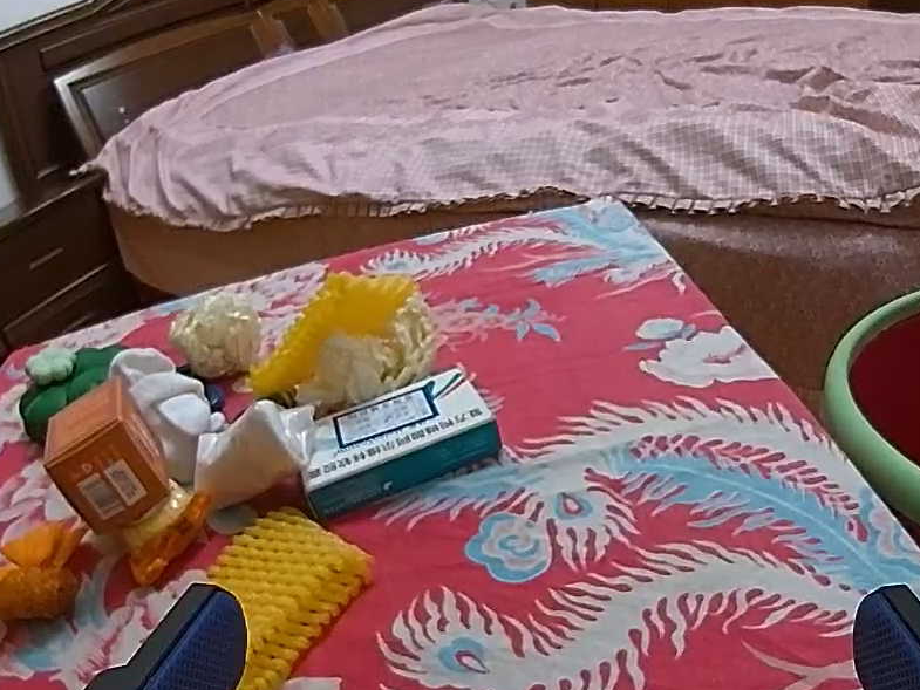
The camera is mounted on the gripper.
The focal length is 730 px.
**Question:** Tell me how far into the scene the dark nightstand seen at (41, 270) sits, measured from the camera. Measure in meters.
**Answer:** 1.432 meters

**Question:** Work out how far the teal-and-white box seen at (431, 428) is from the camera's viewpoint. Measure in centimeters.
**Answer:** 31.5 centimeters

